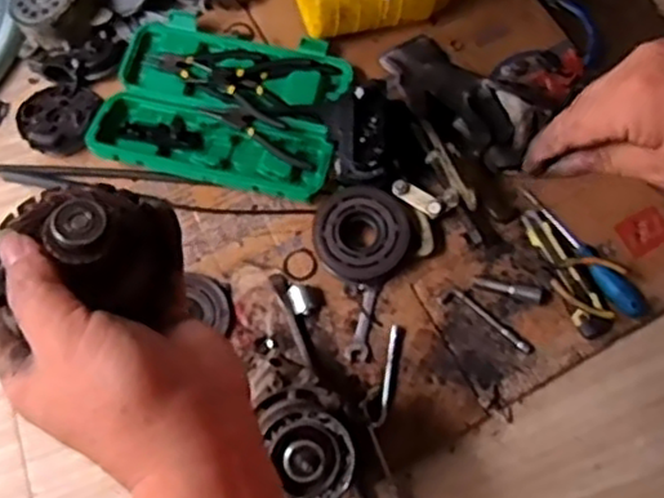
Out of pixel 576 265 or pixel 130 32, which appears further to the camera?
pixel 130 32

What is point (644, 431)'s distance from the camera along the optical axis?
859 mm

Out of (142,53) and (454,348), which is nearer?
(454,348)

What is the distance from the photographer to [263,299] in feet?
2.920

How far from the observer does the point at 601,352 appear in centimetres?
87.9

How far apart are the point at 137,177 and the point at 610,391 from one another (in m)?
0.610

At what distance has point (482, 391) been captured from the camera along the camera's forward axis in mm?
863

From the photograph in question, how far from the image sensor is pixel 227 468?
0.293m

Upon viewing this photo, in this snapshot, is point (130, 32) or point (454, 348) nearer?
point (454, 348)

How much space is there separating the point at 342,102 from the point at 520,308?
1.065ft

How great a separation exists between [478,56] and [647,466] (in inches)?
21.57

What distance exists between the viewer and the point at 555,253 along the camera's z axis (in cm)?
90.2

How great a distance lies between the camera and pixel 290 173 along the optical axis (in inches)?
35.75

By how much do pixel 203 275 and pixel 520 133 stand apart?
0.419 metres

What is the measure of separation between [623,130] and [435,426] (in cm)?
54.7

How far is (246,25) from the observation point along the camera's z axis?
1020 millimetres

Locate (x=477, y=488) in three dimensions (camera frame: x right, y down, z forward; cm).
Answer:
(15.8, 25.7, 83.6)

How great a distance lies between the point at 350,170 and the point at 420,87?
0.149 m

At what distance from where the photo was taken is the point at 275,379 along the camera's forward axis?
2.284 feet

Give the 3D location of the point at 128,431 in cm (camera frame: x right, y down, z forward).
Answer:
(-7.5, 6.7, 28.3)

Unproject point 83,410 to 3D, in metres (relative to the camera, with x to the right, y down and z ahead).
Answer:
(-0.093, 0.060, 0.288)
